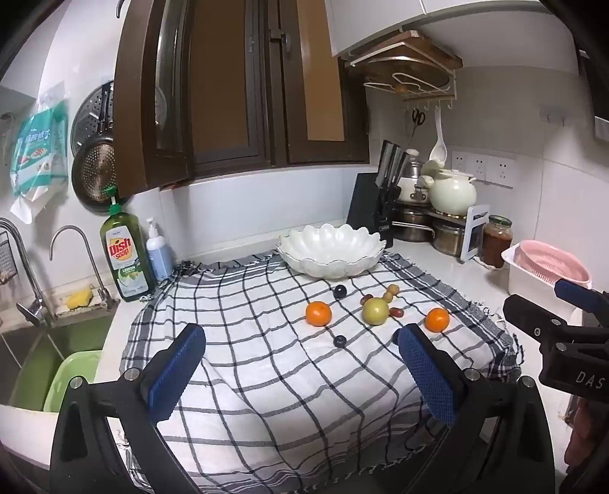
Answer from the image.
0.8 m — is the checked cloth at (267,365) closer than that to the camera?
yes
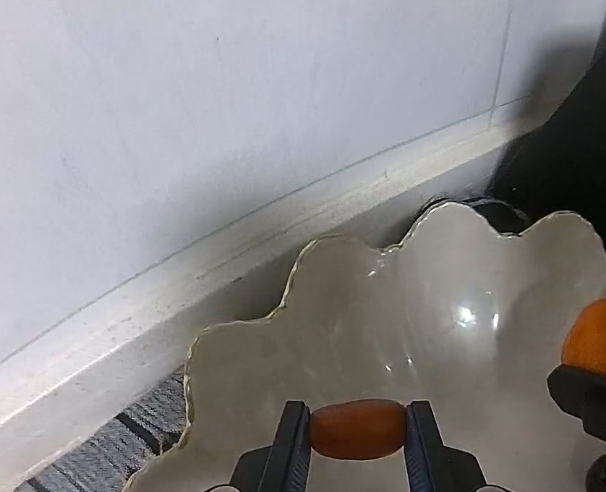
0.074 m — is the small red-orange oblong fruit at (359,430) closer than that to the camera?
no
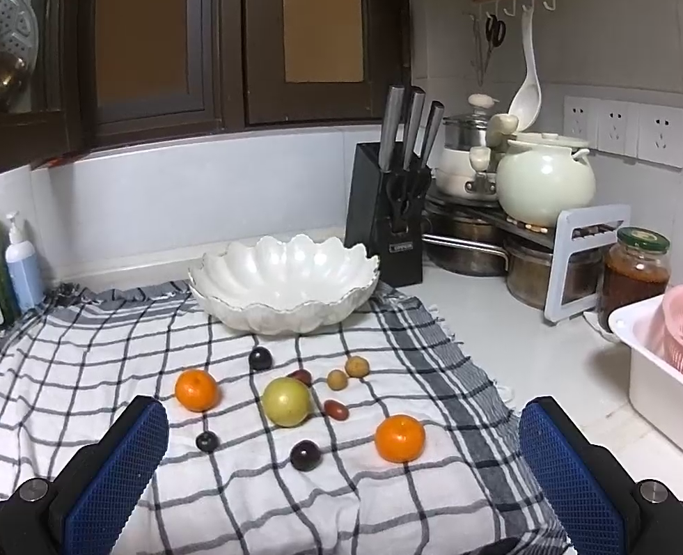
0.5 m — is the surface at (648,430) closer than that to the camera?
yes
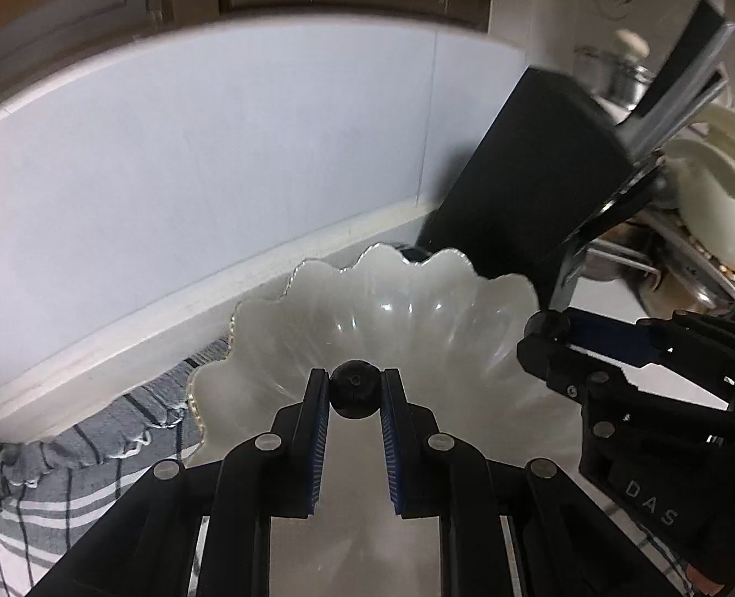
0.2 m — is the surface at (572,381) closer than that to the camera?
yes
